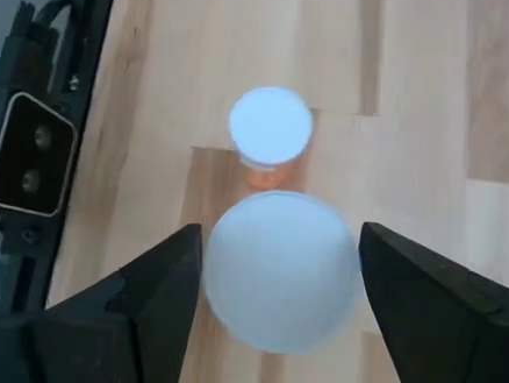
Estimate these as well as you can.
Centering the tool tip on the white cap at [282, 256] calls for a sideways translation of 0.1 centimeters left.
